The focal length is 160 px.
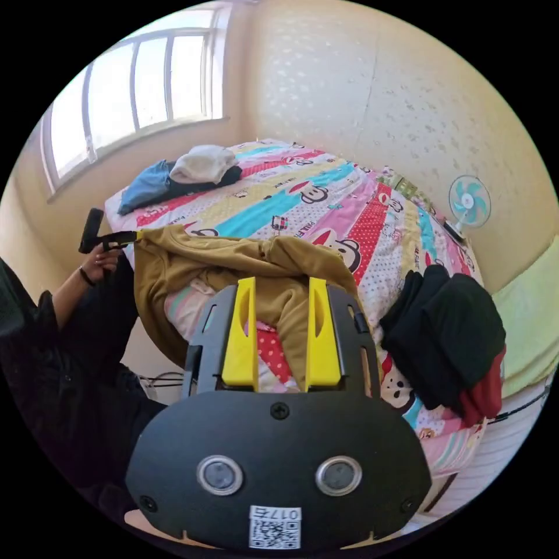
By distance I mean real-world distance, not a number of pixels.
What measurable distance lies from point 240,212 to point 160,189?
16.30 inches

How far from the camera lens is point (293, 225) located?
55.7 cm

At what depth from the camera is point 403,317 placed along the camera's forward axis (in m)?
0.317

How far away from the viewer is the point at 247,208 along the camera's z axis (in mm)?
574

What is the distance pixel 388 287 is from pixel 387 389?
29.1 centimetres

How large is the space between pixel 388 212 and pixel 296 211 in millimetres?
558

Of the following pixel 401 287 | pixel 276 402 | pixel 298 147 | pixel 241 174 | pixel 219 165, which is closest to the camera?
pixel 276 402

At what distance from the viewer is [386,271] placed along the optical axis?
474 mm

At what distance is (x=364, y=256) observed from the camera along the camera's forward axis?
50.1 centimetres

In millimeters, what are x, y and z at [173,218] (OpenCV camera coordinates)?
(-390, -246, 501)

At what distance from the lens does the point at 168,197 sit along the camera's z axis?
58.2 centimetres

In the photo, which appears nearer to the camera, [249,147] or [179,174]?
[179,174]

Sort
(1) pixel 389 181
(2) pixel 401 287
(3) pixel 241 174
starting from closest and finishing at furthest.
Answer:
(2) pixel 401 287 < (3) pixel 241 174 < (1) pixel 389 181

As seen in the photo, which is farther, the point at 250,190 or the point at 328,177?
the point at 328,177

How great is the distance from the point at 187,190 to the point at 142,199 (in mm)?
214

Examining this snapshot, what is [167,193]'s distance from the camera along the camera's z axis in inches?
22.43

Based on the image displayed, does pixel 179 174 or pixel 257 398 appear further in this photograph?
pixel 179 174

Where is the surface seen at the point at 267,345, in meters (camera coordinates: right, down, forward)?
(-0.023, 0.117, 0.304)

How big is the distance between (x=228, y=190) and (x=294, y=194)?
301 millimetres

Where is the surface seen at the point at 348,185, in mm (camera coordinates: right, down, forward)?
(435, -625, 860)

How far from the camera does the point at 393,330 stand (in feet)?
0.993

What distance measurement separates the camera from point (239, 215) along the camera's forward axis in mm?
545

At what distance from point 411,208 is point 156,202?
1561 mm
